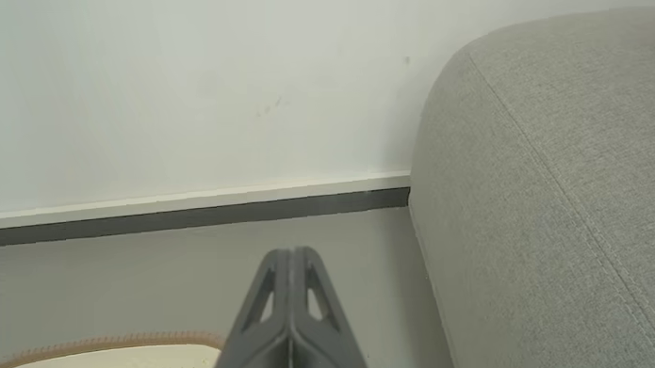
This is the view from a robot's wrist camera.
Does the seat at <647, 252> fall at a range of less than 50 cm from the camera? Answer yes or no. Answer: yes
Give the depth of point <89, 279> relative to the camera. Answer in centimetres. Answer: It's about 67.2 cm away.
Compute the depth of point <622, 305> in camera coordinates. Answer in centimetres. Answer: About 23.3 cm from the camera.
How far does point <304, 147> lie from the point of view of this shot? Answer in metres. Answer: The camera is 0.674 m from point <304, 147>.
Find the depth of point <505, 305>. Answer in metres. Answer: It's about 0.304 m away.
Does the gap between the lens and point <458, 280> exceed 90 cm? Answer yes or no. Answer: no
